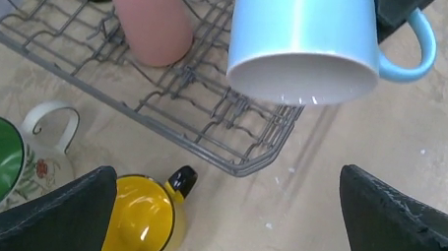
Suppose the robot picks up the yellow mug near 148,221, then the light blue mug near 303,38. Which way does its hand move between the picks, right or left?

right

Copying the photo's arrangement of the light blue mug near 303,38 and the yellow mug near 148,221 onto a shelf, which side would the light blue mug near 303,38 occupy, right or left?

right

